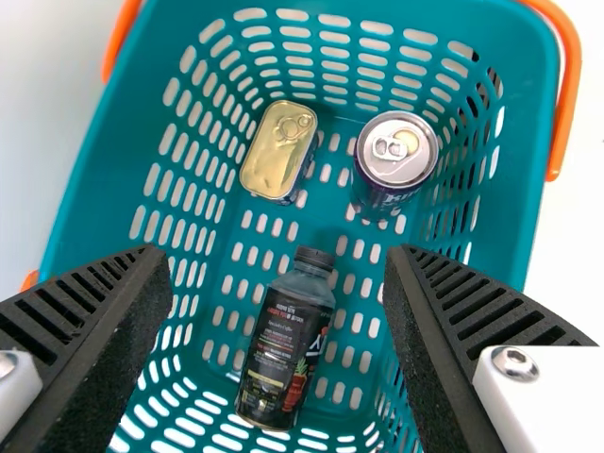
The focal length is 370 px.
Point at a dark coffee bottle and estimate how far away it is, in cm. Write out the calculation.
Location: (282, 355)
Edges: (259, 426), (316, 249)
Span in pixels = sqrt((316 - 259)**2 + (426 - 249)**2) = 186 px
Real span ~ 16.1 cm
Depth = focal length * real span / span in pixels = 370 * 16.1 / 186 = 32.0 cm
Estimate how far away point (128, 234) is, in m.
0.268
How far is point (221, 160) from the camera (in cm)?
36.4
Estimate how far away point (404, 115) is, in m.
0.252
